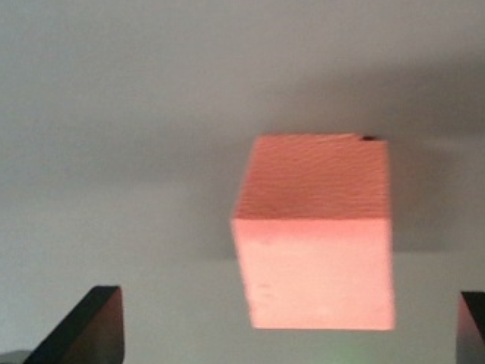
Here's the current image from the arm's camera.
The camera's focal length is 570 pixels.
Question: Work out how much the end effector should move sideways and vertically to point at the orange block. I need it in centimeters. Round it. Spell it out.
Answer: One centimetre right, one centimetre up

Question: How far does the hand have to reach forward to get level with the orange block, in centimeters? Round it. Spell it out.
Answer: Five centimetres

